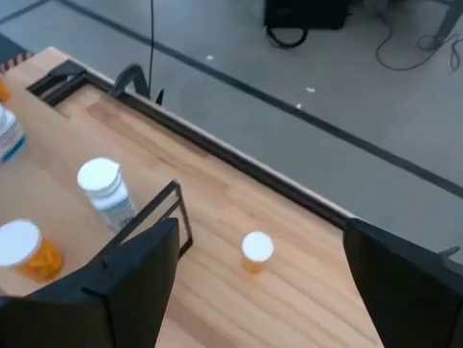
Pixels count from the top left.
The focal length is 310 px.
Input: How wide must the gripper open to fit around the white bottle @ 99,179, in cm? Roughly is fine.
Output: The white bottle @ 99,179: about 4cm.
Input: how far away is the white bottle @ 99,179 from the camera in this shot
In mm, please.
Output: It's about 311mm away.
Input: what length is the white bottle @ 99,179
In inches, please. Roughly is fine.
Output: I'd put the white bottle @ 99,179 at 3in.
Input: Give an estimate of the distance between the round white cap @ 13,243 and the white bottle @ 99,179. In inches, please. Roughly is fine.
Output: roughly 4in
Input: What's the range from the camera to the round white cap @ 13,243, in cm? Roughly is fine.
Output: It's 29cm away.
